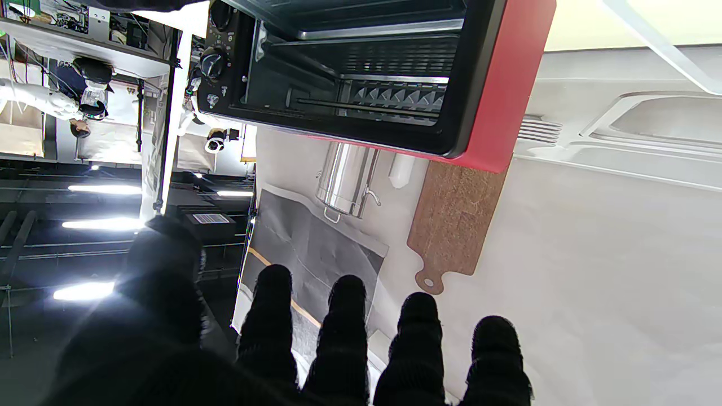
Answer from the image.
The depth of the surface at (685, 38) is 349mm.
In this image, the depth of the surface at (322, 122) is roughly 263mm.
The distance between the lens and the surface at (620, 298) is 411mm.
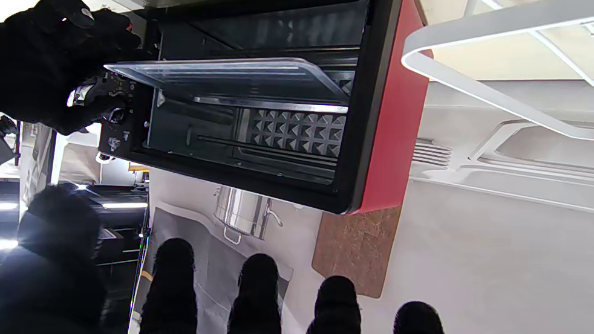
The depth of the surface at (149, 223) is 1029mm.
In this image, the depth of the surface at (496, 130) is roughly 507mm.
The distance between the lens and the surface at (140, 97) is 358mm.
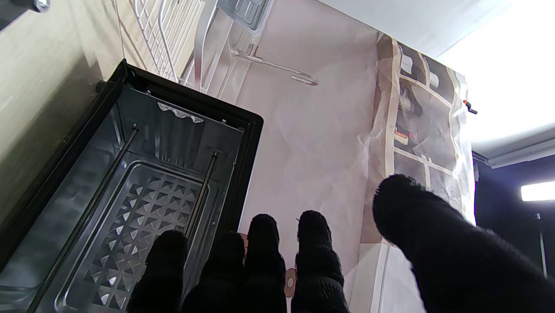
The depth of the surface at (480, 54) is 1107mm.
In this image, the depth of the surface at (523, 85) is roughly 1217mm.
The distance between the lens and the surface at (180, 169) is 399mm.
